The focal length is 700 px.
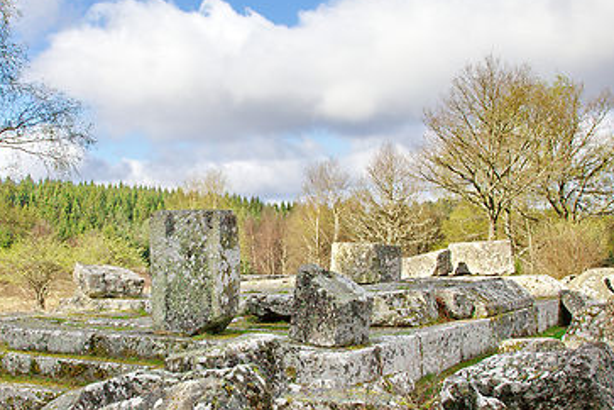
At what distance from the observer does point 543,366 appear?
7.00 meters

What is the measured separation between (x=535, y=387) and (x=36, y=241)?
33.5 metres

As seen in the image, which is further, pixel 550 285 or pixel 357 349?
pixel 550 285

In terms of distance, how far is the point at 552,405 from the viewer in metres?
6.90

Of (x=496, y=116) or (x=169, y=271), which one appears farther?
(x=496, y=116)

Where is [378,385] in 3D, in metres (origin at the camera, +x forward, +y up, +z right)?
(7.35, -1.89, 0.73)

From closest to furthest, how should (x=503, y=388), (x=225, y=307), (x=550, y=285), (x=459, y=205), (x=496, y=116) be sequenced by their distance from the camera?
(x=503, y=388), (x=225, y=307), (x=550, y=285), (x=496, y=116), (x=459, y=205)

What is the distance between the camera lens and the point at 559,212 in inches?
1351

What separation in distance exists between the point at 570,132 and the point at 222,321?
2944cm

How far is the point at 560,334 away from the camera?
15585mm

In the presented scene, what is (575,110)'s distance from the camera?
35346 millimetres

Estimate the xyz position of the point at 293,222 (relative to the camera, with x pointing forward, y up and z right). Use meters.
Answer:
(60.61, -1.59, -1.28)

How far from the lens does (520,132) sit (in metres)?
34.2

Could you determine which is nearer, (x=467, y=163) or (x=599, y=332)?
(x=599, y=332)

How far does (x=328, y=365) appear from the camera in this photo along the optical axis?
777 cm

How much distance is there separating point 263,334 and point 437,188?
27.6 meters

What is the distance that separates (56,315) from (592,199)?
2869 centimetres

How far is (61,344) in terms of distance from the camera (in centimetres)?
940

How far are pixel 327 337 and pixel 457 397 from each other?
1908mm

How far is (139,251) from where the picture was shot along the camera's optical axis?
46.2 meters

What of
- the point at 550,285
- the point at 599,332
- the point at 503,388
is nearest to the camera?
the point at 503,388

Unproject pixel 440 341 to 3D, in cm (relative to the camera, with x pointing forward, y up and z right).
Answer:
(1040, -201, 193)

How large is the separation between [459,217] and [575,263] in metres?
13.1
